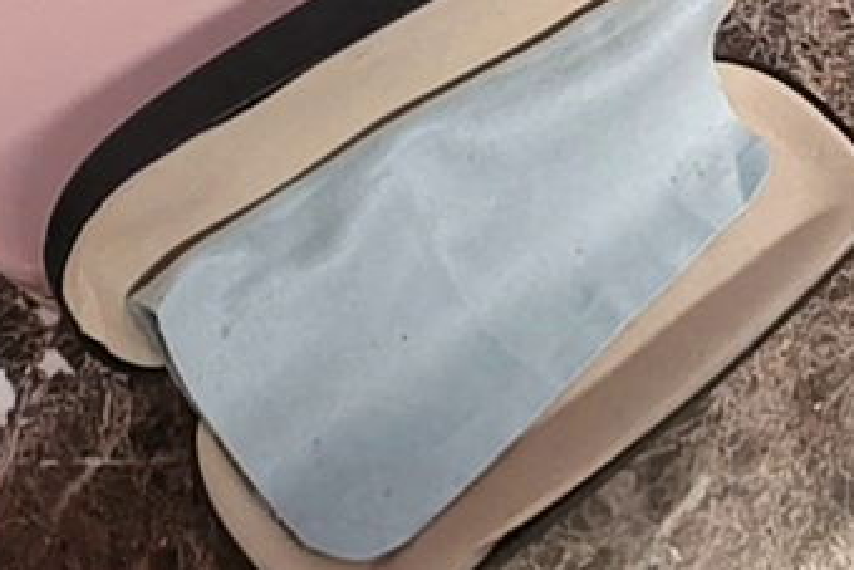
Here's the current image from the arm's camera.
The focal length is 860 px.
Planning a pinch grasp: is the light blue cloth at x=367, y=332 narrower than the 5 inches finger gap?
Yes.
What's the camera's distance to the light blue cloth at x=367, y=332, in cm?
15.6 centimeters.
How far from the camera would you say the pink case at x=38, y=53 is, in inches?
5.6 inches.
